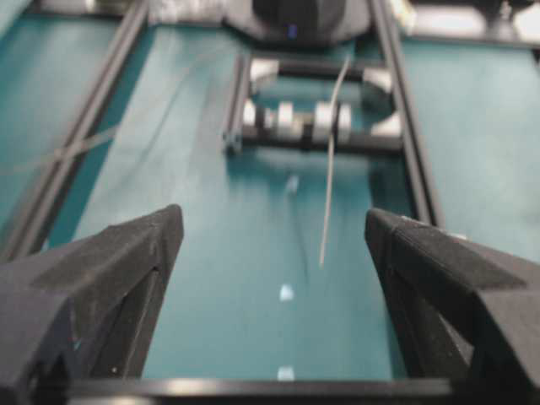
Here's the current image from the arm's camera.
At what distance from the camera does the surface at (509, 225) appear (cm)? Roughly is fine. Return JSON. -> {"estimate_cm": 48}
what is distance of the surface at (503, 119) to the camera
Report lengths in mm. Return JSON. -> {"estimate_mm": 602}
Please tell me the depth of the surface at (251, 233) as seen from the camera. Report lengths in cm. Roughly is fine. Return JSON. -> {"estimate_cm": 45}
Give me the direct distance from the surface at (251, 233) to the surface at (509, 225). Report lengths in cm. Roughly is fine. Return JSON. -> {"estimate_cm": 23}
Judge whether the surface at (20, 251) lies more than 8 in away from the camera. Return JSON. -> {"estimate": true}
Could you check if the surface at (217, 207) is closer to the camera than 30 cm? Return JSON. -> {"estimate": false}
